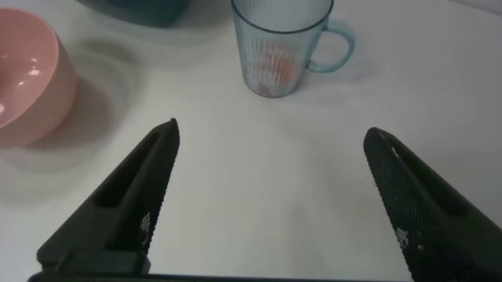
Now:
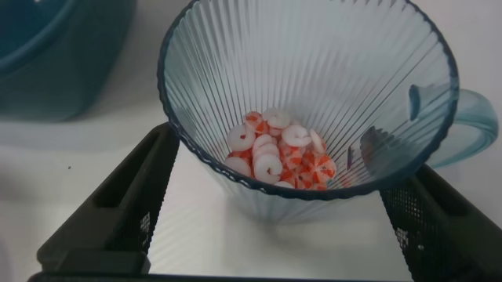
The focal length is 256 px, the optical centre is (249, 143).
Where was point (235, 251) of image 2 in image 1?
[236, 105]
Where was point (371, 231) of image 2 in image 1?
[308, 111]
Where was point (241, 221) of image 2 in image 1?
[242, 93]
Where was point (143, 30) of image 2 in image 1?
out of view
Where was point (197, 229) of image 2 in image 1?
[218, 93]
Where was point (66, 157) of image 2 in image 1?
[155, 47]
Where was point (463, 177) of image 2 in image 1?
[370, 98]
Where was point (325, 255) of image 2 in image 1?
[281, 116]
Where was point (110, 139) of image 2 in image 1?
[179, 42]
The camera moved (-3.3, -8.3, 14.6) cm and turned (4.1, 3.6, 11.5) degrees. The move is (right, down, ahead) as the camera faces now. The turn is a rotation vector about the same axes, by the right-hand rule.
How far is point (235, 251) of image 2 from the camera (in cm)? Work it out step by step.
Match in image 1: (236, 105)
Lens distortion: small
With the camera's turn undone = (236, 105) rotated by (-4.1, -3.6, -11.5) degrees = (215, 128)
Shift in y = 128 − 251 = -123 px
Pixels from centre = 128 − 143 = -15 px
Depth = (focal length × move down − pixels from centre × move ahead) / shift = (256 × (-8.3) − (-15) × 14.6) / (-123) = (-2124.8 − (-219)) / (-123) = -1905.8 / (-123) = 15.5 cm
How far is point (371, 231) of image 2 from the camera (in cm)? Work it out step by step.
Match in image 1: (308, 111)
Lens distortion: small
With the camera's turn undone = (308, 111) rotated by (-4.1, -3.6, -11.5) degrees = (285, 120)
Shift in y = 120 − 231 = -111 px
Pixels from centre = 120 − 143 = -23 px
Depth = (focal length × move down − pixels from centre × move ahead) / shift = (256 × (-8.3) − (-23) × 14.6) / (-111) = (-2124.8 − (-335.8)) / (-111) = -1789 / (-111) = 16.1 cm
